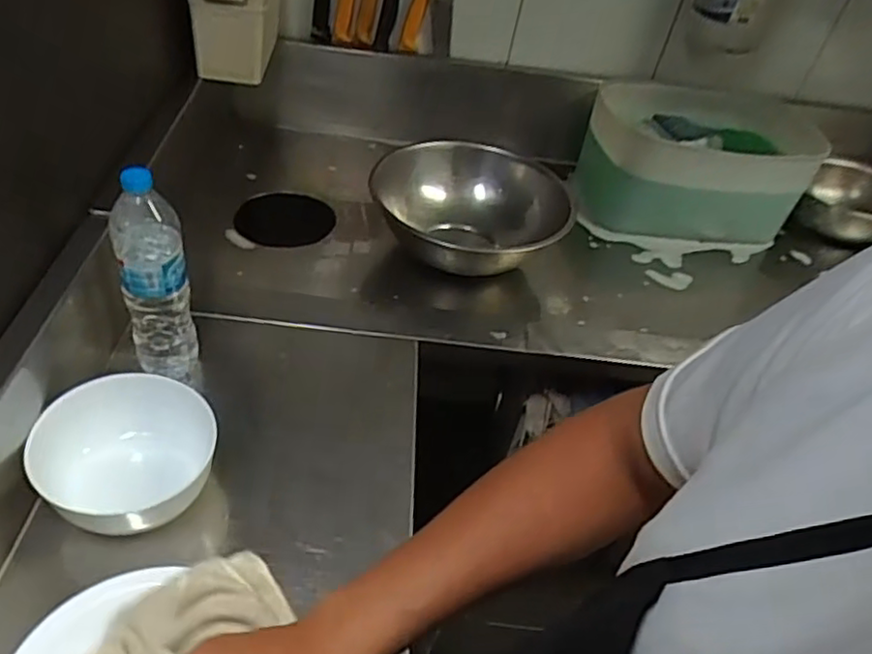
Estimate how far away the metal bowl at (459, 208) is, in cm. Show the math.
Edges: (368, 187), (575, 221)
Real span ≈ 35.3 cm
Span in pixels = √((575 − 368)² + (221 − 187)²) = 210 px
Focal length ≈ 670 px
Distance = focal length × real span ÷ span in pixels = 670 × 35.3 ÷ 210 = 112.6 cm
